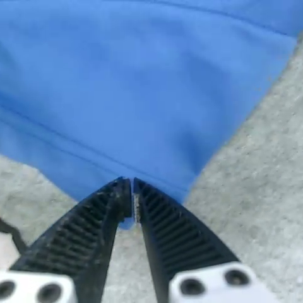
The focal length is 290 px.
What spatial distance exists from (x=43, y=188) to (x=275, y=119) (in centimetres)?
11.9

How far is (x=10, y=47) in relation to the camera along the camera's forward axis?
11.9cm

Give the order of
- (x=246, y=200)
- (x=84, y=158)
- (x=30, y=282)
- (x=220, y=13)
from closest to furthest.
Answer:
(x=30, y=282), (x=220, y=13), (x=84, y=158), (x=246, y=200)

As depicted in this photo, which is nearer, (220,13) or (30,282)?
(30,282)

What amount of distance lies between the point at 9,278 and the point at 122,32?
0.10 metres

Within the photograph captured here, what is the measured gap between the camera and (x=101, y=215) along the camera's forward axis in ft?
0.35

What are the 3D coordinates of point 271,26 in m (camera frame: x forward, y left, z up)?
(0.118, -0.049, 0.051)

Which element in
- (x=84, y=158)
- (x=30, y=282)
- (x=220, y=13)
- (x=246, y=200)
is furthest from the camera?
(x=246, y=200)

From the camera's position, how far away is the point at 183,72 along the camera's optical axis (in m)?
0.12

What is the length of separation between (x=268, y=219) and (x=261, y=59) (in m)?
0.09

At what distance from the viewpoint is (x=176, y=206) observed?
112mm

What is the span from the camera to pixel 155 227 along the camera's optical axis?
4.03 inches

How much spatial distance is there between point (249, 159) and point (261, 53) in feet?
0.17

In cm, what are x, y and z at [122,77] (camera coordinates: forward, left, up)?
(12.5, 1.3, 3.3)

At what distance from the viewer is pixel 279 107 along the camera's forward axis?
13.6 centimetres

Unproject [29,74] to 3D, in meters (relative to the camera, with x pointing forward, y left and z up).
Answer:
(0.123, 0.053, 0.033)

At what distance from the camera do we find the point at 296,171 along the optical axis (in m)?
0.15

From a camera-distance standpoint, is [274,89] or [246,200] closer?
[274,89]

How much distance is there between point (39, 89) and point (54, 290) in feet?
0.28

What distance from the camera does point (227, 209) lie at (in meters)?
0.16

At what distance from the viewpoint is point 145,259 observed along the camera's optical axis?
6.65 inches

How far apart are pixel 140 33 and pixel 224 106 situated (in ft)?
0.16
